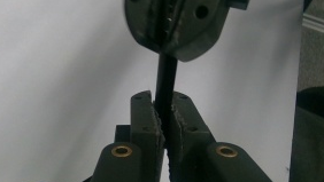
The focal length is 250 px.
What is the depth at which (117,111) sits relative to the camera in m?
0.20

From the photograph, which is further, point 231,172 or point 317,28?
point 317,28

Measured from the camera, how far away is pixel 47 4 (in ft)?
0.81

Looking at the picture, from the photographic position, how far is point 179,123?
0.275 feet

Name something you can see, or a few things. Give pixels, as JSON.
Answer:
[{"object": "thin black pen-like stick", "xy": [167, 76]}]

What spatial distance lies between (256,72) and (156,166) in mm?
191

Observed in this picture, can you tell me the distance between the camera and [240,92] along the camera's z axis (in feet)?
0.75

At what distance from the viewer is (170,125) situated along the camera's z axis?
0.09 m

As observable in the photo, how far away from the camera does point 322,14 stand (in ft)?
3.94

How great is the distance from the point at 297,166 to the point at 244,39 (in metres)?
0.17

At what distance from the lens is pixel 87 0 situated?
0.26 m

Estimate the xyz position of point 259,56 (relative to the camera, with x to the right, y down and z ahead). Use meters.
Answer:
(0.093, -0.033, 0.253)

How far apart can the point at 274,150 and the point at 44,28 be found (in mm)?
229

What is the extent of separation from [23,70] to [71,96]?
0.05m

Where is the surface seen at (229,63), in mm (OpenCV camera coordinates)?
(62, -26, 242)

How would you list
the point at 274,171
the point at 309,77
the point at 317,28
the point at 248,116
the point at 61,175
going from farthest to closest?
the point at 317,28 → the point at 309,77 → the point at 248,116 → the point at 274,171 → the point at 61,175

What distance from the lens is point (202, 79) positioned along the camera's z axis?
0.23m
